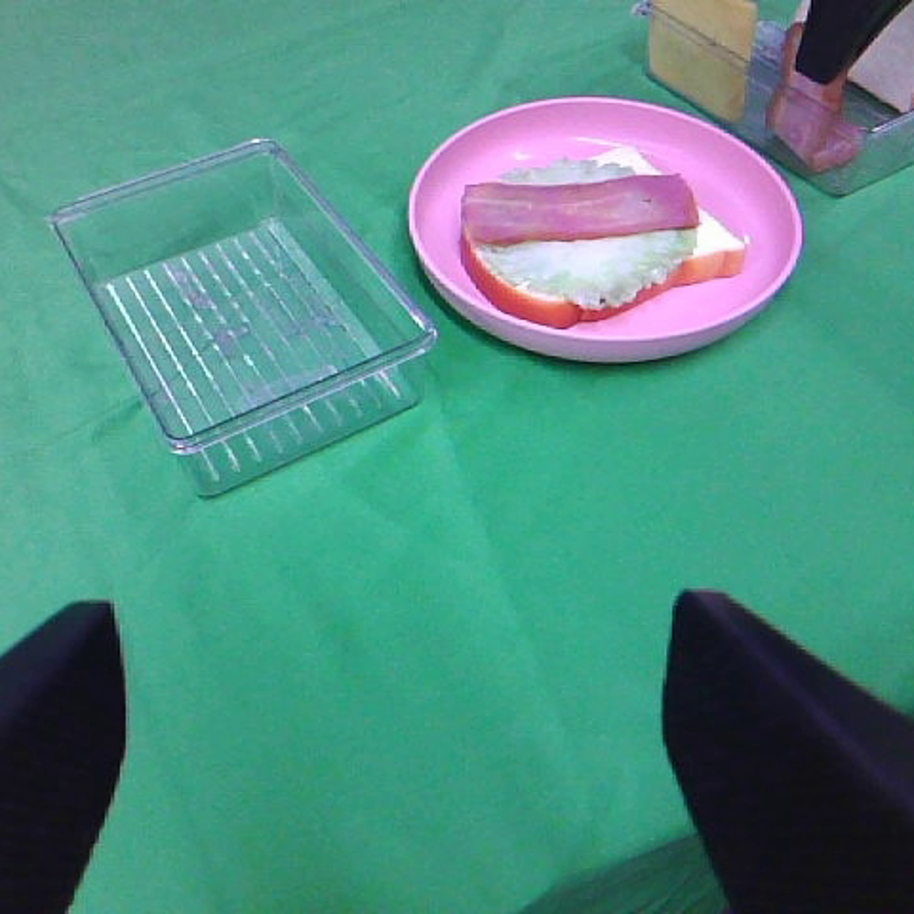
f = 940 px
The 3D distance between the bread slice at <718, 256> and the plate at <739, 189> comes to six centimetres.
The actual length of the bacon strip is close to thirteen centimetres.
